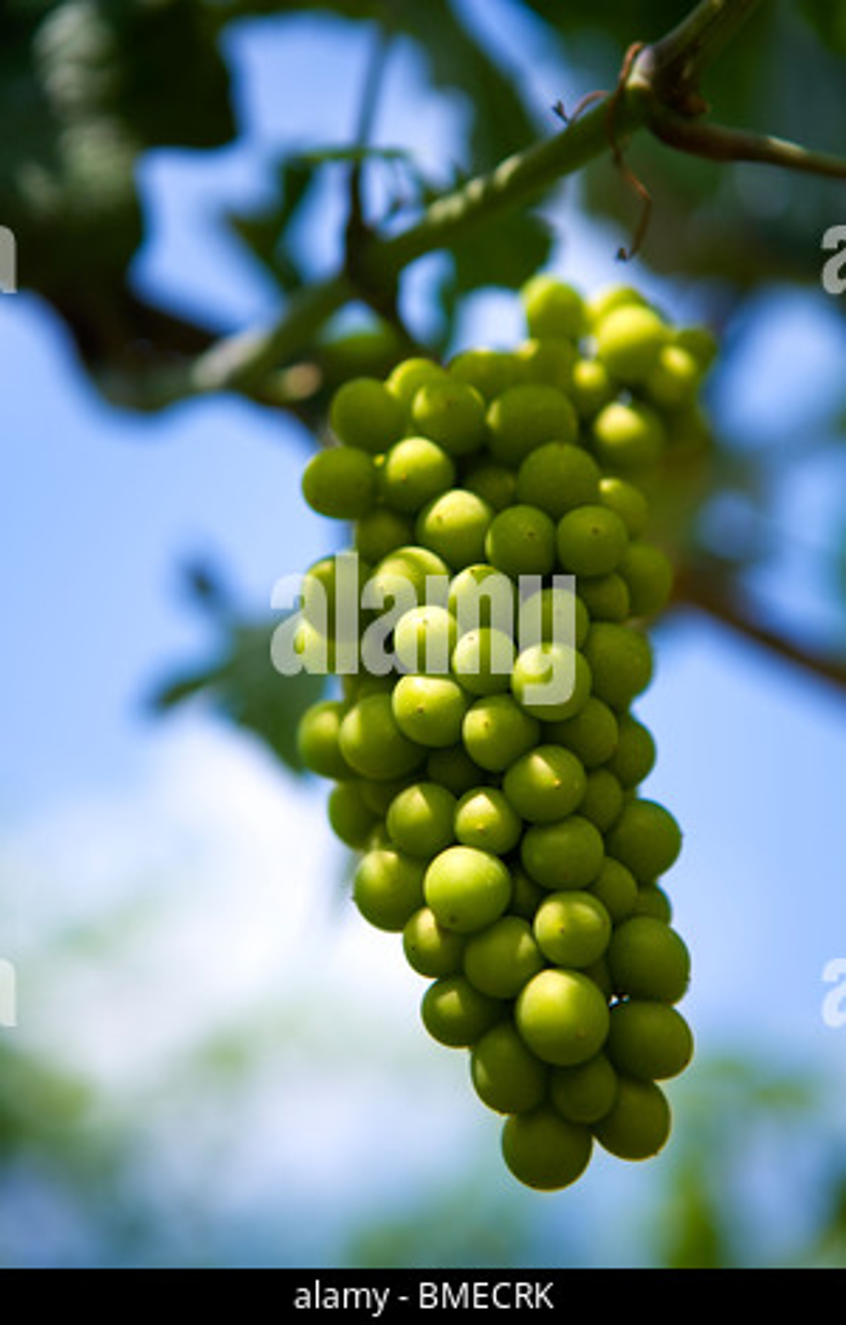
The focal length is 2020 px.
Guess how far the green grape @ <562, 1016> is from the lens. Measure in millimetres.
Approximately 336 millimetres.
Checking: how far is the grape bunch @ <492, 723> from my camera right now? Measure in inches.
Approximately 14.0 inches.
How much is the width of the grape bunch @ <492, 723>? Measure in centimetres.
Approximately 6.1 centimetres.
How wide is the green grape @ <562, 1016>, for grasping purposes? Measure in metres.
Approximately 0.017 metres.
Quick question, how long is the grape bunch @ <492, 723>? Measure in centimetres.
Approximately 16.2 centimetres.
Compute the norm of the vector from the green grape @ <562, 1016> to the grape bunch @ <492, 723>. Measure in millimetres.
Approximately 53 millimetres.
